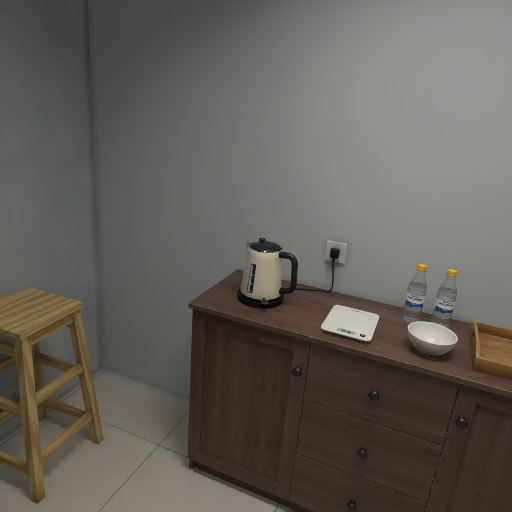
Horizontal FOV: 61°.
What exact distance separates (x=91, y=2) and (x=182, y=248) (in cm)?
114.3

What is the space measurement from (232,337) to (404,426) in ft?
2.115

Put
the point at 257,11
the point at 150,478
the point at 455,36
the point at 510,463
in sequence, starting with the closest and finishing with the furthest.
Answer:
the point at 510,463 → the point at 455,36 → the point at 257,11 → the point at 150,478

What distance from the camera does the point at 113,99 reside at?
1975 millimetres

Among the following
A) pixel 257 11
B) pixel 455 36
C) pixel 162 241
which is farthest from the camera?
pixel 162 241

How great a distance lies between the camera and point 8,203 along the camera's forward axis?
173.3 centimetres

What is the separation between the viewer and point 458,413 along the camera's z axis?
130.9 centimetres

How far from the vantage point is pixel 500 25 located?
1342 mm

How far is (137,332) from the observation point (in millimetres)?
2315

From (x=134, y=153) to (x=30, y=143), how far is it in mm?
432

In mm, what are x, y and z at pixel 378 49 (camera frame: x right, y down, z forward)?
(423, -714, 1493)

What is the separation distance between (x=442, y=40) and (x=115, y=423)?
210.2cm

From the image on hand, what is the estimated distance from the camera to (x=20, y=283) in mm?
1862

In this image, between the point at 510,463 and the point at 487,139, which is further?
the point at 487,139

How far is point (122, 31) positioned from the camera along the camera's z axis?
186.3 centimetres

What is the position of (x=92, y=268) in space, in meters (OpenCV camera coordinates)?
(-0.853, 0.065, 2.256)

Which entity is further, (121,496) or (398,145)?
(121,496)

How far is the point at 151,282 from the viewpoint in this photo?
2182mm

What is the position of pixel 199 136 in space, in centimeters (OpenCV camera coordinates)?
(-24.2, -51.3, 185.4)

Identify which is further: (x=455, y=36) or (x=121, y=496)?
(x=121, y=496)

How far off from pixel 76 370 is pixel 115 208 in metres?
0.798

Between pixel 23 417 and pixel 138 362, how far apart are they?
2.705 feet

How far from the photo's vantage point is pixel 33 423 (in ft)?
5.202
